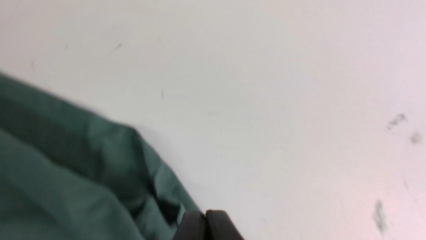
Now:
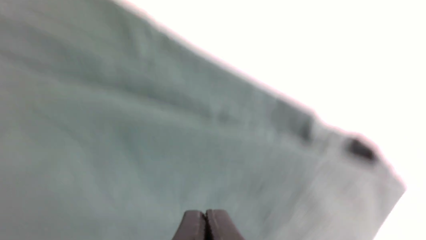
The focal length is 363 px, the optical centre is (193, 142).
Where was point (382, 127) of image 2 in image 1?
out of view
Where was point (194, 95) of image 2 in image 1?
out of view
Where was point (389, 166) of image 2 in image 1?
out of view
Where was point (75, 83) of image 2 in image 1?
out of view
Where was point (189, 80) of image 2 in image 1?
out of view
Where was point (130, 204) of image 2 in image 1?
out of view
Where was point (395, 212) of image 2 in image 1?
out of view
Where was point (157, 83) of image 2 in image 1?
out of view
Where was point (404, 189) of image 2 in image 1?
out of view
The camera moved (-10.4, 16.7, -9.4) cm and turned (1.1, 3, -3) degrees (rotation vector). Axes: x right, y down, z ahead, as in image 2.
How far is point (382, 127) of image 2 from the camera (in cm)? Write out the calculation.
In image 1: out of view, so can't triangulate
Depth: about 27.3 cm
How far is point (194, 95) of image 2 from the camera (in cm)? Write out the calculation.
In image 1: out of view, so can't triangulate
Depth: about 27.8 cm
